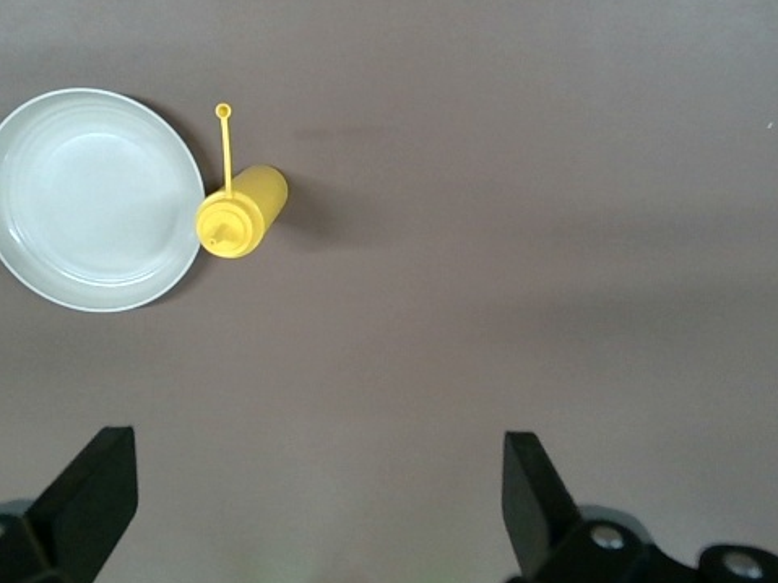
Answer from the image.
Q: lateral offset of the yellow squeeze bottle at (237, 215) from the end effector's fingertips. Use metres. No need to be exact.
left by 0.07 metres
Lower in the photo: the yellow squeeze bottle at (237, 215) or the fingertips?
the fingertips
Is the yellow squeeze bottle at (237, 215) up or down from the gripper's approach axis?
up
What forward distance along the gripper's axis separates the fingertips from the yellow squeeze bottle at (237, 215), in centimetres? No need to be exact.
around 26 centimetres
